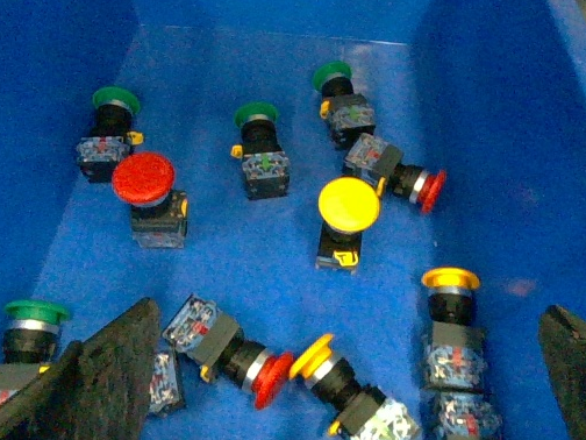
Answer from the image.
Prompt: Which is more close to camera, the upright yellow cap located at 349,204 or the spot at pixel 278,94?
Response: upright yellow cap located at 349,204

Prompt: Which is more close to camera, the spot at pixel 308,57 or the spot at pixel 322,378?
Response: spot at pixel 322,378

Prompt: Which is more close to camera, the spot at pixel 90,144 or the spot at pixel 399,50?
Response: spot at pixel 90,144

Prompt: Which is more close to camera, the spot at pixel 391,105 or the spot at pixel 90,375?
Response: spot at pixel 90,375

